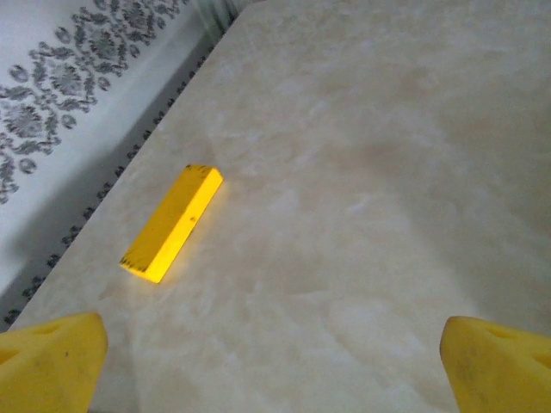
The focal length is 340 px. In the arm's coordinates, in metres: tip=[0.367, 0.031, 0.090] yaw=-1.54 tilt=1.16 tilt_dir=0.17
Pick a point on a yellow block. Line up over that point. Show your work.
Yellow block: pixel (173, 224)
Going straight down, the gripper lands at: (325, 390)
Gap right in the image ≈ -0.093 m
Gap up in the image ≈ 0.105 m
Image right, in the arm's axes = (cos(yaw), sin(yaw)) = (cos(-1.54), sin(-1.54)) = (0.031, -1.000)
Image up, in the arm's axes = (-sin(yaw), cos(yaw)) = (1.000, 0.031)
Move = gap right × image right + gap up × image up = -0.093 × (0.031, -1.000) + 0.105 × (1.000, 0.031) = (0.102, 0.096) m
New position = tip + move = (0.367, 0.031) + (0.102, 0.096) = (0.469, 0.127) m
Distance to move = √(0.102² + 0.096²) = 0.140 m
Lined up to begin with (within 0.02 m)? 0.140 ≥ 0.02, so no
